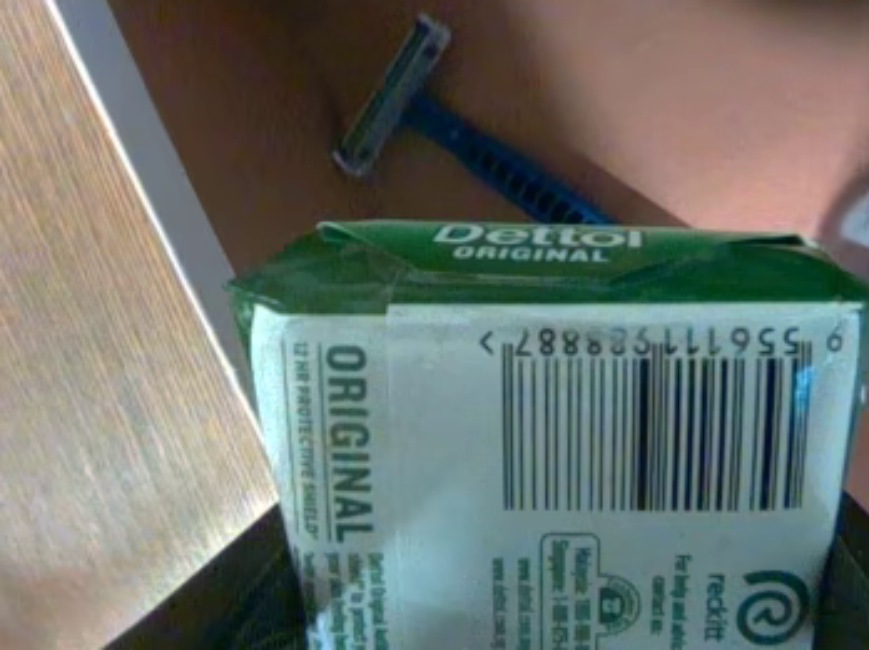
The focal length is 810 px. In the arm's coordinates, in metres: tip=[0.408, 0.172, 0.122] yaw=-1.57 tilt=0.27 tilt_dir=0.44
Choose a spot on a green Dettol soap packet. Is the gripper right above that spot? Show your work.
Green Dettol soap packet: pixel (556, 447)
Where the gripper would land: (534, 515)
Offset right in the picture ≈ 0.004 m
Offset up in the picture ≈ 0.021 m
Picture right, in the arm's axes = (cos(yaw), sin(yaw)) = (cos(-1.57), sin(-1.57)) = (0.001, -1.000)
Picture up, in the arm's axes = (-sin(yaw), cos(yaw)) = (1.000, 0.001)
Move = offset right × picture right + offset up × picture up = 0.004 × (0.001, -1.000) + 0.021 × (1.000, 0.001) = (0.021, -0.004) m
Target = tip + move = (0.408, 0.172) + (0.021, -0.004) = (0.429, 0.168) m
Length of the move = √(0.021² + (-0.004)²) = 0.021 m
Lined up (within 0.02 m)? 0.021 ≥ 0.02, so no
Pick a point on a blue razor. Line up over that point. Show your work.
Blue razor: pixel (432, 125)
Where the gripper would land: (534, 515)
Offset right in the picture ≈ -0.043 m
Offset up in the picture ≈ 0.036 m
Picture right, in the arm's axes = (cos(yaw), sin(yaw)) = (cos(-1.57), sin(-1.57)) = (0.001, -1.000)
Picture up, in the arm's axes = (-sin(yaw), cos(yaw)) = (1.000, 0.001)
Move = offset right × picture right + offset up × picture up = -0.043 × (0.001, -1.000) + 0.036 × (1.000, 0.001) = (0.036, 0.043) m
Target = tip + move = (0.408, 0.172) + (0.036, 0.043) = (0.444, 0.215) m
Length of the move = √(0.036² + 0.043²) = 0.056 m
Lined up to begin with (within 0.02 m)? 0.056 ≥ 0.02, so no
